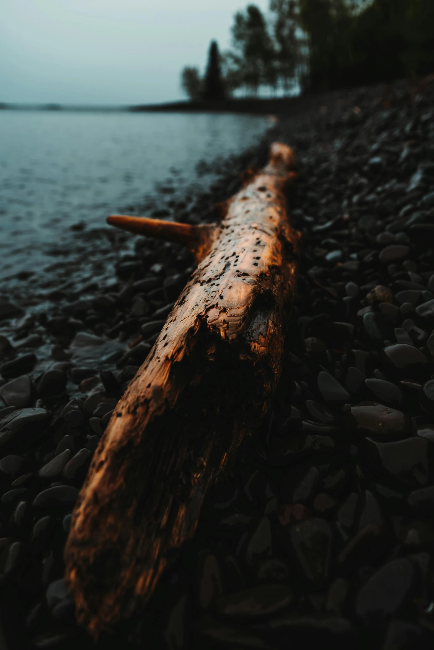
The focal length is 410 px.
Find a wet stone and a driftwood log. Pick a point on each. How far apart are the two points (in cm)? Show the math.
Wet stone: at (312, 630), depth ≈ 47.2 cm
Driftwood log: at (185, 396), depth ≈ 62.2 cm
Difference in the image plane ≈ 28.7 cm
Depth difference = 62.2 - 47.2 = 15.0 cm
Straight-line distance = sqrt(difference in the image plane^2 + depth difference^2) = sqrt(28.7^2 + 15.0^2) = 32.4 cm
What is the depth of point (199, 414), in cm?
63.6
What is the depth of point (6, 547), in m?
0.59
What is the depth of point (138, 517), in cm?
52.8
